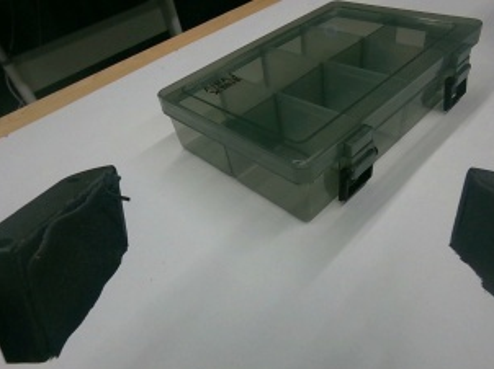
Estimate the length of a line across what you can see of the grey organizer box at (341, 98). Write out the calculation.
Actual size ≈ 21.0 cm
Edge pixels: (215, 165), (479, 25)
Size in the image = √((479 − 215)² + (165 − 25)²) = 299 px
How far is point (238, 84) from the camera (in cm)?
24.8
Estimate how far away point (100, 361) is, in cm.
15.8
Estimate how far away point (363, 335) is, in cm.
15.1
